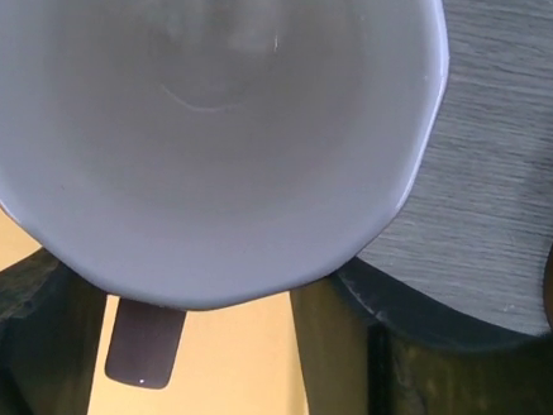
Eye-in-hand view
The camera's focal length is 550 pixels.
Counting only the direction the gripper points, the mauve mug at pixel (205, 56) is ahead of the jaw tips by 0.01 m.
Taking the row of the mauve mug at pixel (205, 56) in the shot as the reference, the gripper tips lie below it.
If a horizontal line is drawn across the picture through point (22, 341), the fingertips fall above it.
